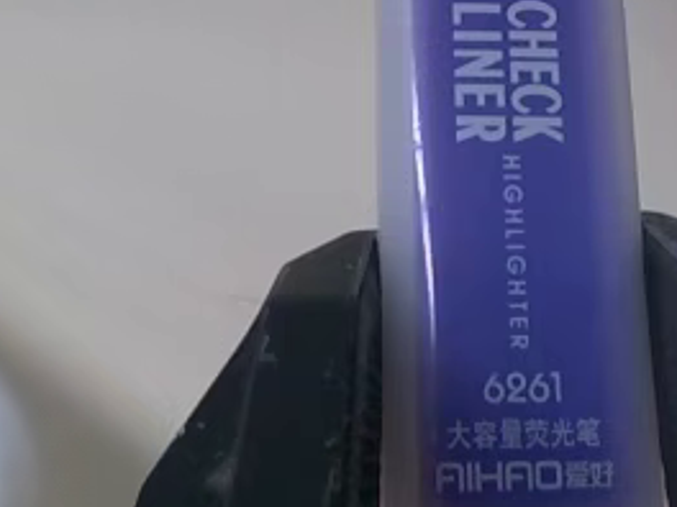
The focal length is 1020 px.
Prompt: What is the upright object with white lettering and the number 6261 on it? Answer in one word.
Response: Highlighter

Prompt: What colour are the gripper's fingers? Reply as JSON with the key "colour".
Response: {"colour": "black"}

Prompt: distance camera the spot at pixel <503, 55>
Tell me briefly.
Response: Estimated at 93 millimetres.

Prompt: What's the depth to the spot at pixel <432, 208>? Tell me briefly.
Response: I'd say 91 millimetres.

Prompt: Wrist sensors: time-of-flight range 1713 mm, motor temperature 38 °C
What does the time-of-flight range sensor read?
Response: 1713 mm

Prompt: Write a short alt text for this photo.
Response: Labelled marker held between dark gripper fingers

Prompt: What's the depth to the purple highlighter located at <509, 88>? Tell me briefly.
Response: Looks like 93 millimetres.

